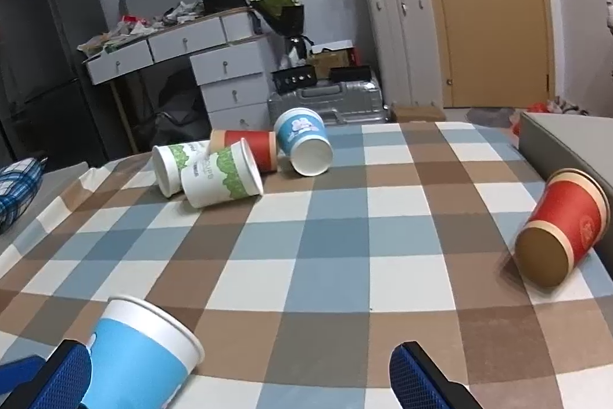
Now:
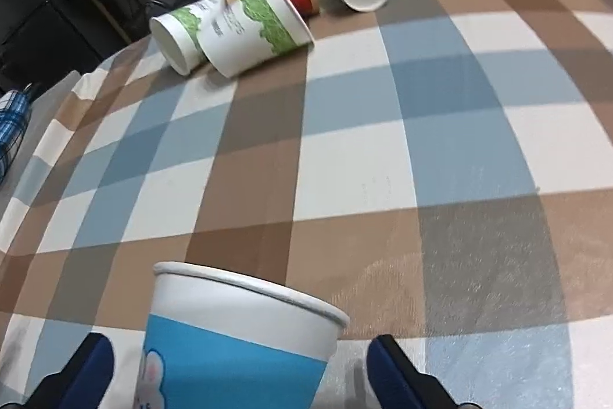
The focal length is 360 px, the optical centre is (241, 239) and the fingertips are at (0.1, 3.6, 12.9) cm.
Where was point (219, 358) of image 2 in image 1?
[133, 343]
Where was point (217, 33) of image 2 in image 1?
[194, 173]
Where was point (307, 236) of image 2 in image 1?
[210, 318]
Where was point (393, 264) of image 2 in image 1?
[256, 341]
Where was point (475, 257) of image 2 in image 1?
[312, 344]
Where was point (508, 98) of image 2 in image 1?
[378, 250]
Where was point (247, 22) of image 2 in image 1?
[216, 171]
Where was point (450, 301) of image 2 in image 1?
[286, 365]
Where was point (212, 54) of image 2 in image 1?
[187, 188]
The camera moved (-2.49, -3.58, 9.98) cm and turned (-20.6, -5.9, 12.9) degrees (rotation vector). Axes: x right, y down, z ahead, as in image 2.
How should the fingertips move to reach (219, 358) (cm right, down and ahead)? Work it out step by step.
Match in image 1: (133, 343)
Lens distortion: small
Corrected for the turn = (133, 343) rotated by (20.6, 5.9, -12.9) degrees = (186, 227)
Shift in y = 227 − 358 = -131 px
Pixels from centre = 227 − 239 = -12 px
Depth = (focal length × move down − pixels from centre × move ahead) / shift = (360 × (-3.58) − (-12) × 9.98) / (-131) = (-1288.8 − (-119.76)) / (-131) = -1169.04 / (-131) = 8.9 cm
Right of the camera ≈ -0.6 cm
Down from the camera ≈ 3.1 cm
From the fingertips = (right, down, depth) − fingertips = (-0.6, 3.1, 8.9) − (0.1, 3.6, 12.9) = (-0.7, -0.5, -4.0) cm
Would closing now pinch that exact spot? maybe
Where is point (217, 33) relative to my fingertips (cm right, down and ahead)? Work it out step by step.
Match in image 1: (194, 173)
Lens distortion: too large to triangulate
Estimated depth ≈ 25.1 cm
Right of the camera ≈ -1.9 cm
Down from the camera ≈ -16.3 cm
From the fingertips = (right, down, depth) − fingertips = (-1.9, -16.3, 25.1) − (0.1, 3.6, 12.9) = (-2.0, -19.9, 12.2) cm
Would closing now pinch that exact spot? no
